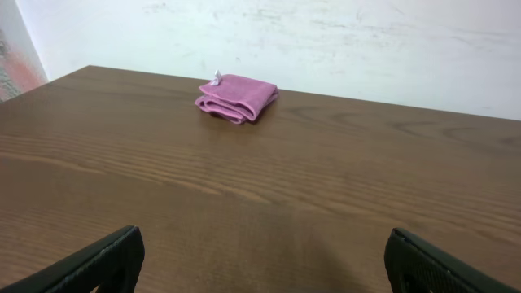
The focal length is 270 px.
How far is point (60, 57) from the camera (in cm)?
74.2
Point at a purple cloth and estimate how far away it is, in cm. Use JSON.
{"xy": [236, 98], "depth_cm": 46.0}
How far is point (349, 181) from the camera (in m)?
0.364
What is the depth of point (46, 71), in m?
0.778
